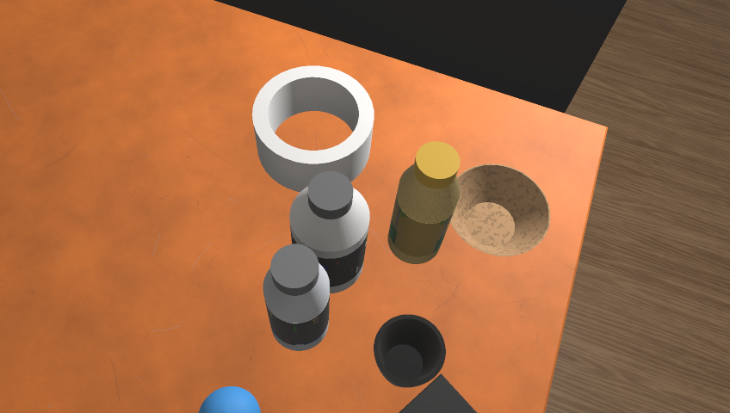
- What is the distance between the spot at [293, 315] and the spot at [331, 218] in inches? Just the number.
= 2.7
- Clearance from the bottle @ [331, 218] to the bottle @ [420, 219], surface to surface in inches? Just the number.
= 0.9
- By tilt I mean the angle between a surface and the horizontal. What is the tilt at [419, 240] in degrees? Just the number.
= 90
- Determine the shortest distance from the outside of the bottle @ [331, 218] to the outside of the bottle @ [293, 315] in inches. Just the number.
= 0.2
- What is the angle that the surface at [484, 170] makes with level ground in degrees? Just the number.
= 56
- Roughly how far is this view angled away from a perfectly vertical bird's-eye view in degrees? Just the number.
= 29
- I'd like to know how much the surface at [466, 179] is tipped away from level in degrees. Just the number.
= 56
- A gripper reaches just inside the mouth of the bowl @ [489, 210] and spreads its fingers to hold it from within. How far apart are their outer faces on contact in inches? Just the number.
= 3.3
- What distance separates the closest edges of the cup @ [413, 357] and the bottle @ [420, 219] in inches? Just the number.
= 2.3
